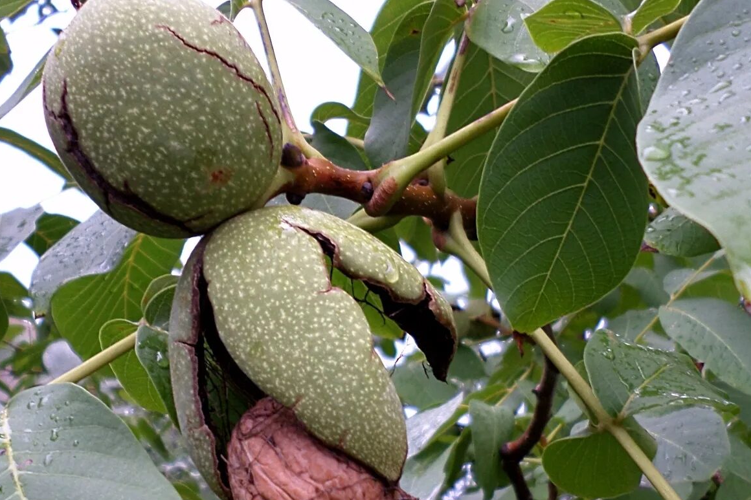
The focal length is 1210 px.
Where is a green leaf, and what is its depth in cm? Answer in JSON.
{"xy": [564, 185], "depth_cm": 24.1}
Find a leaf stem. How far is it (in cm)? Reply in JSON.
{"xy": [666, 495], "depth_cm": 25.6}
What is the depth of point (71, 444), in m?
0.21
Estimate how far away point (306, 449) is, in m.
0.23
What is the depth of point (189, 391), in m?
0.24
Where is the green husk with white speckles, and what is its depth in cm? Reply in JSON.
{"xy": [160, 109], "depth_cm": 22.7}
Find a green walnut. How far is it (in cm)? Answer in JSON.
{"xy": [298, 378], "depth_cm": 22.2}
